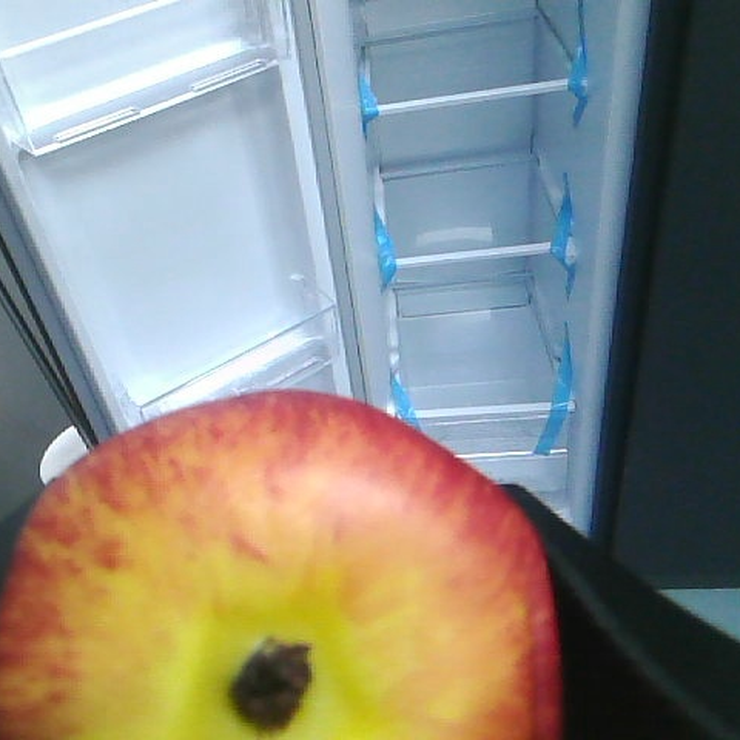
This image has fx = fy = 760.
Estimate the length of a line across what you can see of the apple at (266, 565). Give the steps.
Physical span ~ 6.1 cm
Edges: (13, 565), (544, 565)
Span in pixels = 544 - 13 = 531 px
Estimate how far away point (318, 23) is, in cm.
81.5
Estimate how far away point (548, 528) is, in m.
0.098
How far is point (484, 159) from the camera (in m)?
1.390
